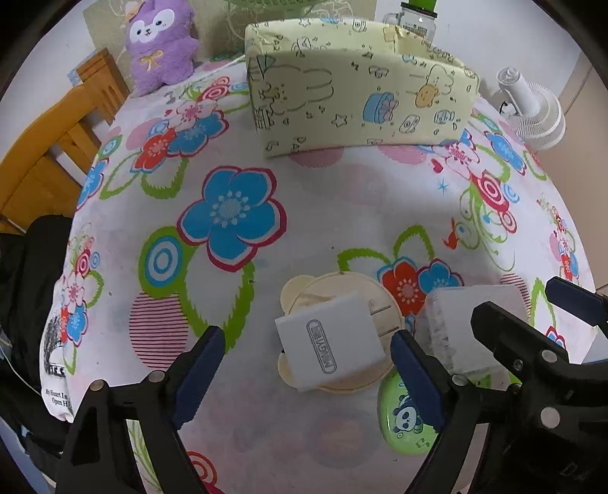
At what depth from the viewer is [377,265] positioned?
155 millimetres

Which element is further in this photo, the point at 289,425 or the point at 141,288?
the point at 141,288

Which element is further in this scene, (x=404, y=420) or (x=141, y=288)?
(x=141, y=288)

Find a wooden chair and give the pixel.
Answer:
(39, 182)

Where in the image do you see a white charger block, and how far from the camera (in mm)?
(329, 347), 104 mm

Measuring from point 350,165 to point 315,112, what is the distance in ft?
0.186

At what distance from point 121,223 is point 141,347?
0.119 meters

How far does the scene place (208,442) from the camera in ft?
0.369

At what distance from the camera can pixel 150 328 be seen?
0.454 ft

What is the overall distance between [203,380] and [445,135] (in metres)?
0.273

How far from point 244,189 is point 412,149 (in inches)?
6.54

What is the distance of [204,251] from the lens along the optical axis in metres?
0.158

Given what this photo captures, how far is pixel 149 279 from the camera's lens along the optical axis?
0.495 ft

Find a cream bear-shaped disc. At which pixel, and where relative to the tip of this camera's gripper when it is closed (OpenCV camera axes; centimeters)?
[334, 285], offset (1.8, -2.2, 1.1)

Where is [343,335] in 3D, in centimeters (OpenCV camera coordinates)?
(1.8, 3.3, 10.6)

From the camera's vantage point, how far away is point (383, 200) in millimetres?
172

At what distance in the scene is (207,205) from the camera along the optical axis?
0.561ft

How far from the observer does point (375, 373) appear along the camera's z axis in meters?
0.125

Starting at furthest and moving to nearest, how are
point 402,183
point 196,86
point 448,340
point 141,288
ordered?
1. point 196,86
2. point 402,183
3. point 141,288
4. point 448,340

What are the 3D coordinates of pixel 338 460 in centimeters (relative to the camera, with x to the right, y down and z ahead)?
(2.1, 12.6, 11.0)
